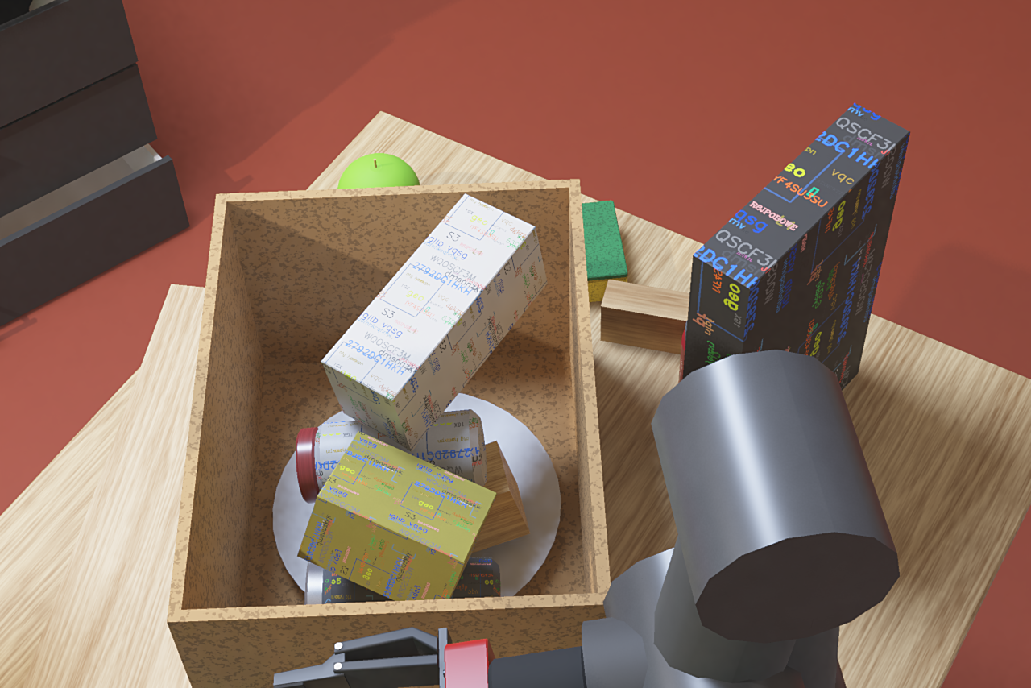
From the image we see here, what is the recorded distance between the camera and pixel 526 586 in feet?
4.497

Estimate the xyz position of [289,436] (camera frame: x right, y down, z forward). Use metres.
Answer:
(-0.202, 0.082, 1.475)

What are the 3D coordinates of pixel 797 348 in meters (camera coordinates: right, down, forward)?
(0.227, 0.004, 1.331)

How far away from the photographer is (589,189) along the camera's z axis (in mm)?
2656

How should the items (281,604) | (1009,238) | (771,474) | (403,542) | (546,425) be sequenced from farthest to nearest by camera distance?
(1009,238), (546,425), (281,604), (403,542), (771,474)

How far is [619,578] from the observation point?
99.9 cm

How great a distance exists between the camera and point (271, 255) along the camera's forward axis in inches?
55.54

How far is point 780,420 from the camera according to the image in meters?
0.853

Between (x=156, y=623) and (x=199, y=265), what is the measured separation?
1281 millimetres

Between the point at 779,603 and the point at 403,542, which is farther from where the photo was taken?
the point at 403,542

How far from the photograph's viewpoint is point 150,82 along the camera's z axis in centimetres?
284.7

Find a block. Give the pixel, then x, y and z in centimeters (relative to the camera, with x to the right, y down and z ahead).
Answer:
(643, 316), at (11.6, -2.5, 149.8)

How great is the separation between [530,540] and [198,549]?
1.016ft

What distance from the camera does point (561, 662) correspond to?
983 millimetres

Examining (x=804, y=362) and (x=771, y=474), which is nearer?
(x=771, y=474)

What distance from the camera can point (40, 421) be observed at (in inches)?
94.26

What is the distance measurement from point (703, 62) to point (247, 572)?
169.3 cm

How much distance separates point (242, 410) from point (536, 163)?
137.2cm
